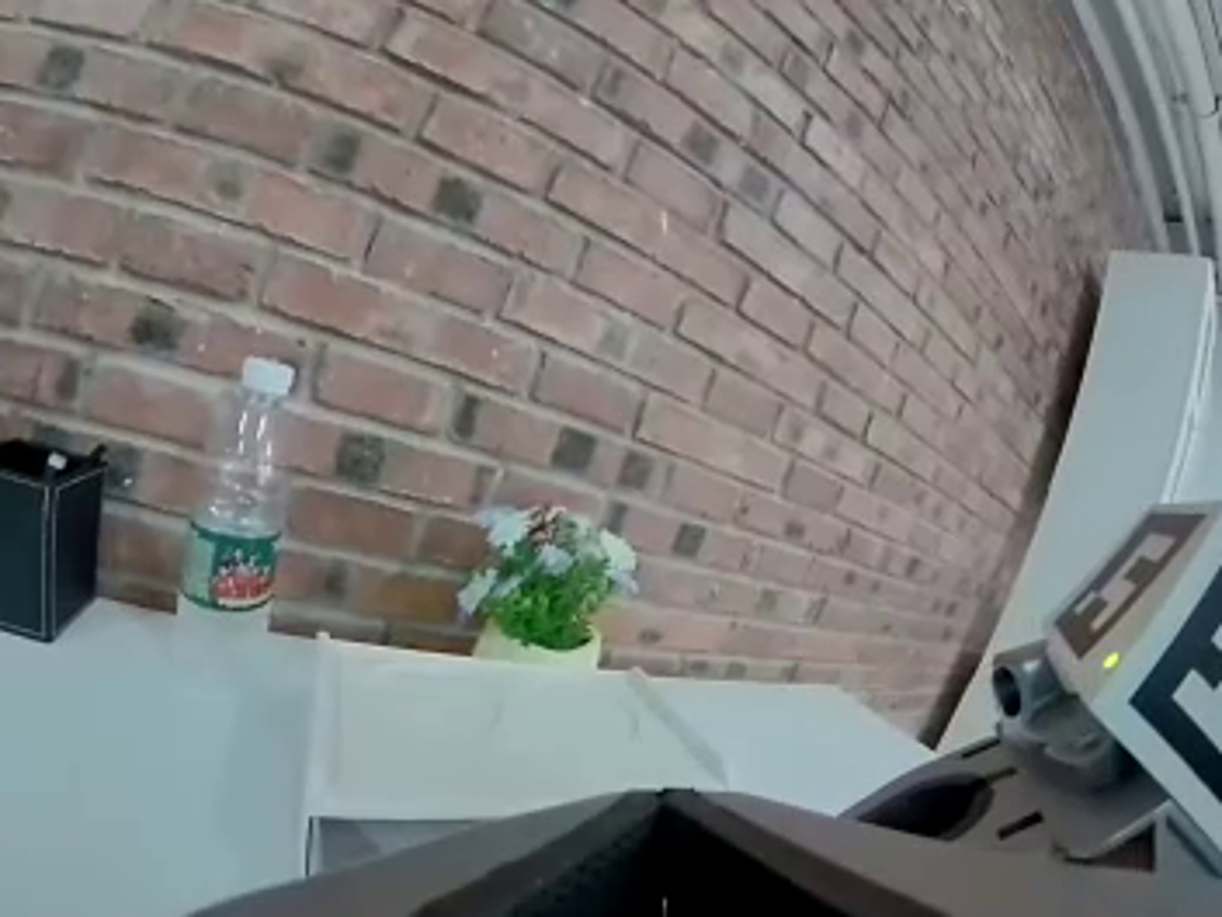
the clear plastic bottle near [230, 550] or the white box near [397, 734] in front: the white box
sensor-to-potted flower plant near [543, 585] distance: 16.1 inches
